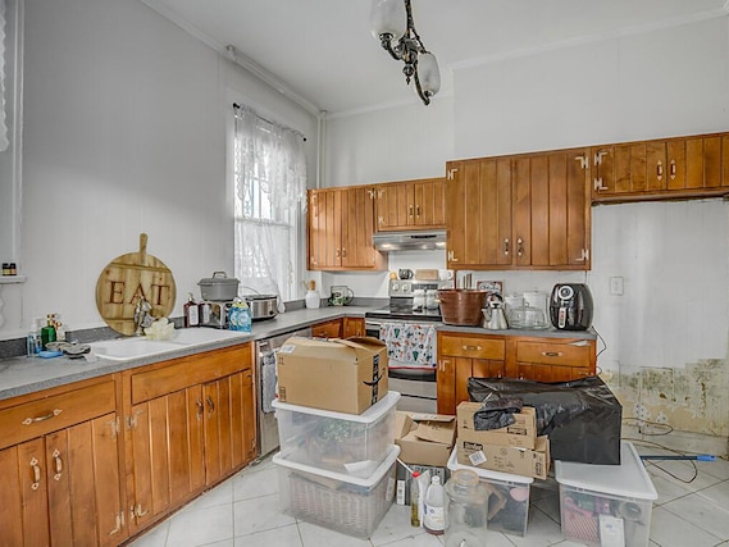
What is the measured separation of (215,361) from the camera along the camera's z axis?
2456 millimetres

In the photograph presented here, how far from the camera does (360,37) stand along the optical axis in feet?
10.5

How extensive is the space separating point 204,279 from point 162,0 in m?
1.90

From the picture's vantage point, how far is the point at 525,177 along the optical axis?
3.11 m

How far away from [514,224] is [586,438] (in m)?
1.63

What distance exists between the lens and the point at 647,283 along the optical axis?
3054 mm

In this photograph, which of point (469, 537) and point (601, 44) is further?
point (601, 44)

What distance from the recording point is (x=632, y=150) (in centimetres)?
279

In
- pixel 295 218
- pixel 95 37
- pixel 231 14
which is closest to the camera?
pixel 95 37

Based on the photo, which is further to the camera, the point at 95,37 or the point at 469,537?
the point at 95,37

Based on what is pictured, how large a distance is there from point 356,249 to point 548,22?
8.20 ft

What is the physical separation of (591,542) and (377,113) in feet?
13.5

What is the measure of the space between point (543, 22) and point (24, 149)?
3.43 m

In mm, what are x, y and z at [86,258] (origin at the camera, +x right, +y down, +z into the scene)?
(-1608, -89, 2420)

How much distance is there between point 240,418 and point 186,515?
22.9 inches

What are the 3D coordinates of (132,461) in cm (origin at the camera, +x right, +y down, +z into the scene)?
(-112, 91, 201)

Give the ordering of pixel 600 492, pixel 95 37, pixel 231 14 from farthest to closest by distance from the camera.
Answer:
pixel 231 14 → pixel 95 37 → pixel 600 492

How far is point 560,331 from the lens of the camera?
2801 mm

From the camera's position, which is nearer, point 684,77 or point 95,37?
point 95,37

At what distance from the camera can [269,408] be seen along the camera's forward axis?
2.86 metres

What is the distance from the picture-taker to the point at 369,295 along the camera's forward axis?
14.9ft

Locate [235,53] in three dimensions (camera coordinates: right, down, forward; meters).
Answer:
(-1.07, -1.83, 3.42)

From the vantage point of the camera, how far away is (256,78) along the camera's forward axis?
3.73 m
